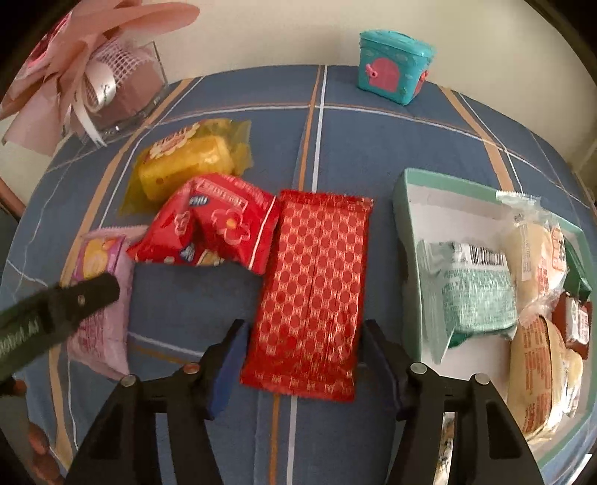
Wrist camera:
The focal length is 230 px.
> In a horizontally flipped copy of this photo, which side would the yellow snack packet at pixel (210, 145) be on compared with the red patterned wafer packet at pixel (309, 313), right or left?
Right
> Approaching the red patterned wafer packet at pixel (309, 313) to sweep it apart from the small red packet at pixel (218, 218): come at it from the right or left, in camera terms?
Left
